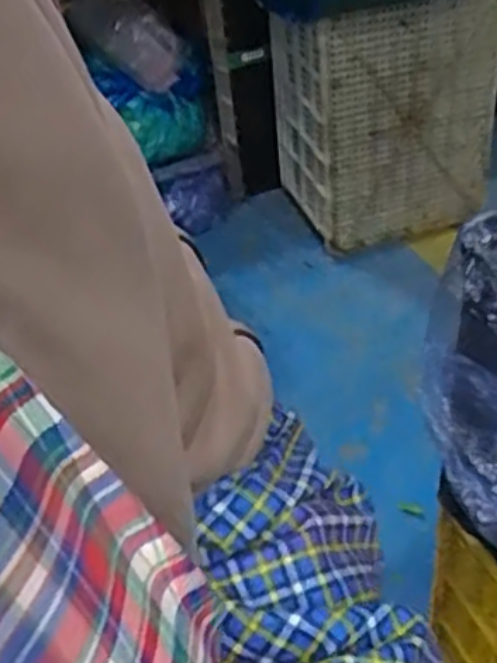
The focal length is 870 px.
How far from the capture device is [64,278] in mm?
210

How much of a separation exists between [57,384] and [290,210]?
1.76 m

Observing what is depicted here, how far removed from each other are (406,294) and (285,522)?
143.4 cm

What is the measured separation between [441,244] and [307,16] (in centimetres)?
51.7

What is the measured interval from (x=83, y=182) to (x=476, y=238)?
0.39 meters

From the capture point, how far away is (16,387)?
19.8 centimetres

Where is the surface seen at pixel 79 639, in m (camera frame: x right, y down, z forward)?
(-0.036, 0.066, 0.190)

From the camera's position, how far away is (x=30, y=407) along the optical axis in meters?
0.20

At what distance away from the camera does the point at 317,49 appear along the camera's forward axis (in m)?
1.63

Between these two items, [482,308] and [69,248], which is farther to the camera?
[482,308]

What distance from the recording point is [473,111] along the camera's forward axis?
1793 mm

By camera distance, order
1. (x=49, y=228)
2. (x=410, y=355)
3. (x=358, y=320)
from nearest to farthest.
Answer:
(x=49, y=228) → (x=410, y=355) → (x=358, y=320)

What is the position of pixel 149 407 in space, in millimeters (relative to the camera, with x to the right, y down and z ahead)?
(-25, 20, 226)

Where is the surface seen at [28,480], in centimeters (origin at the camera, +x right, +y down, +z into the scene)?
(-4.8, 3.2, 19.3)

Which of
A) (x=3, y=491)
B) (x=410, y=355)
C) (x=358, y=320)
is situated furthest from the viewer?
(x=358, y=320)

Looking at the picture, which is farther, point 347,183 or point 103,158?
point 347,183

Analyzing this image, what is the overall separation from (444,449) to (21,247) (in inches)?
18.69

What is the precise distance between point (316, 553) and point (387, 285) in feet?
4.84

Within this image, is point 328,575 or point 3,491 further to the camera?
point 328,575

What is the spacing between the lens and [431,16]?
157.5 centimetres

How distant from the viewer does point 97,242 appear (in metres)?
0.21

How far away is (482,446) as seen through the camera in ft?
2.05

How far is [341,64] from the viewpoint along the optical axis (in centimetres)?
164.7
